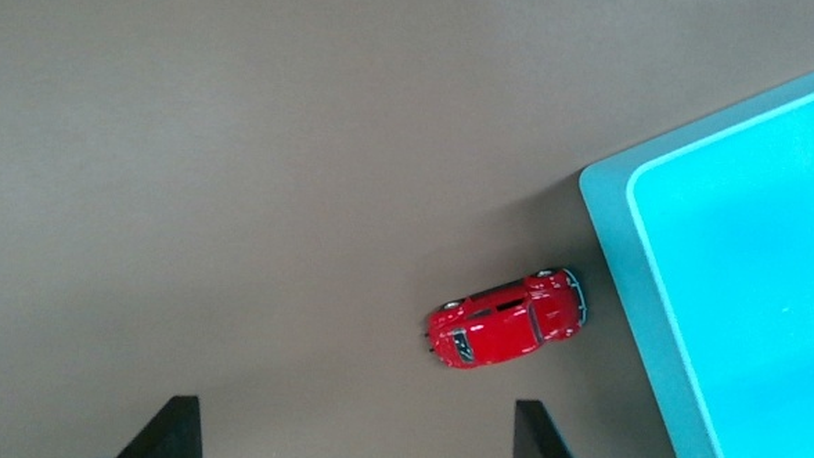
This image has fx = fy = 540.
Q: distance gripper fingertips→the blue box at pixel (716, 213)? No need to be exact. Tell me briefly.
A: Measured at the fingertips, my distance to the blue box at pixel (716, 213) is 13 inches.
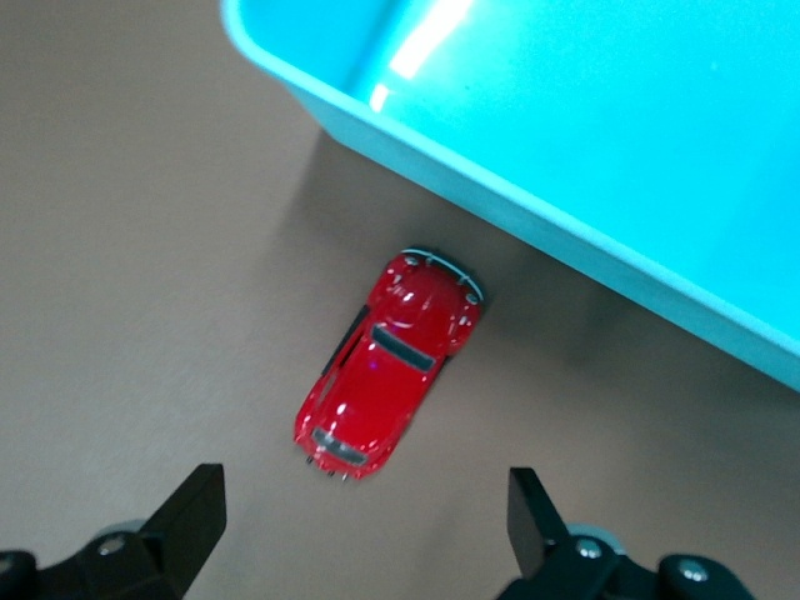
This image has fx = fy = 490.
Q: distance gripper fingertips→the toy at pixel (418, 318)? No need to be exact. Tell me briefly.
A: Measured at the fingertips, my distance to the toy at pixel (418, 318) is 3 inches.
